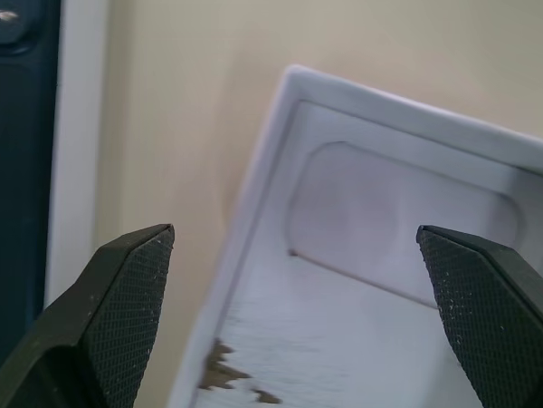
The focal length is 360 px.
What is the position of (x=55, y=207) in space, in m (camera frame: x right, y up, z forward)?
(-0.080, -0.001, 0.129)

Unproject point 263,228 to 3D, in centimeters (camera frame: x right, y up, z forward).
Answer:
(-0.3, -0.9, 12.9)

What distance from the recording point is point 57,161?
12.9cm

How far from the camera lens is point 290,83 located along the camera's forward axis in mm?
117

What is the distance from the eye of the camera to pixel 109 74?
134 mm

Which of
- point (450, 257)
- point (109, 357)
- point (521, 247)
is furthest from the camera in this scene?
point (521, 247)

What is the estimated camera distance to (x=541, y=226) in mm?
121

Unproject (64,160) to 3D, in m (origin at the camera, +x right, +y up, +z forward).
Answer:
(-0.078, 0.016, 0.131)

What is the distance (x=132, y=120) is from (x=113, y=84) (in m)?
0.015

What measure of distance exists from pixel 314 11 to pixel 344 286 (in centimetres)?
9.8

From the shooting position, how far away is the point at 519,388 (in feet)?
0.206

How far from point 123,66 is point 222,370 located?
0.120 metres

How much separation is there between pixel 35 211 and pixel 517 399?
0.144 meters

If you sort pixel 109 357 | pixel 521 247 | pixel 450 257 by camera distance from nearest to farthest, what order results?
pixel 109 357 → pixel 450 257 → pixel 521 247

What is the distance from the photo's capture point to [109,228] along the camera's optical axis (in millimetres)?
137

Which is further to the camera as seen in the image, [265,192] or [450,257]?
[265,192]

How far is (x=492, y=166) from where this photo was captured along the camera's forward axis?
122 mm

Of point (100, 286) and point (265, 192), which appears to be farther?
point (265, 192)

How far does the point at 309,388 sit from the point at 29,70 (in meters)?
0.151

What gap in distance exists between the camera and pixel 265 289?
0.129 meters

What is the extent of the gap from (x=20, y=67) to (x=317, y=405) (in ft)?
0.525

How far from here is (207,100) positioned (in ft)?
0.430

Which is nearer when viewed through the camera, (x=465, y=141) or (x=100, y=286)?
(x=100, y=286)
